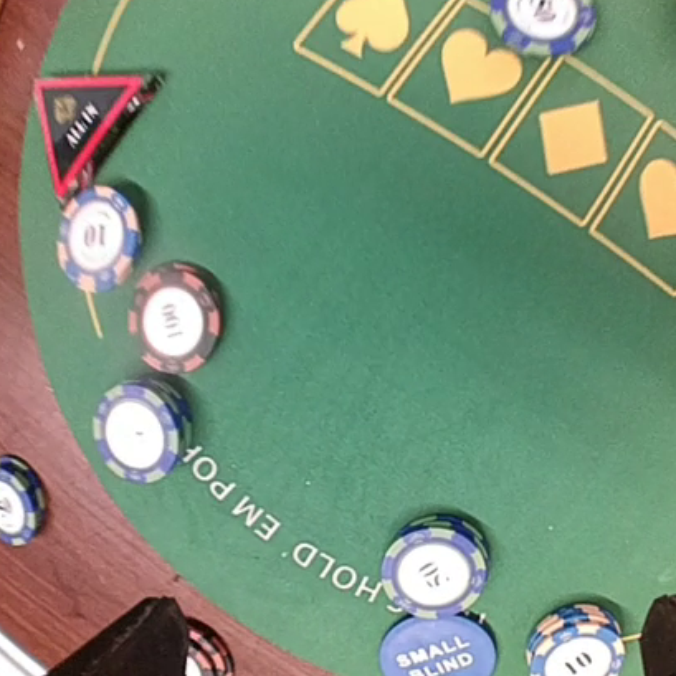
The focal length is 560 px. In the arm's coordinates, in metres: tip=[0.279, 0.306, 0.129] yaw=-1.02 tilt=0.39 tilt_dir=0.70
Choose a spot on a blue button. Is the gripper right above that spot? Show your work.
Blue button: pixel (437, 655)
Where the gripper would land: (433, 478)
Error right in the image ≈ 0.001 m
Error up in the image ≈ -0.078 m
Image right, in the arm's axes = (cos(yaw), sin(yaw)) = (cos(-1.02), sin(-1.02)) = (0.523, -0.852)
Image up, in the arm's axes = (-sin(yaw), cos(yaw)) = (0.852, 0.523)
Move = error right × image right + error up × image up = 0.001 × (0.523, -0.852) + (-0.078) × (0.852, 0.523) = (-0.066, -0.042) m
Target = tip + move = (0.279, 0.306) + (-0.066, -0.042) = (0.213, 0.264) m
Length of the move = √((-0.066)² + (-0.042)²) = 0.078 m
Lined up (within 0.02 m)? 0.078 ≥ 0.02, so no
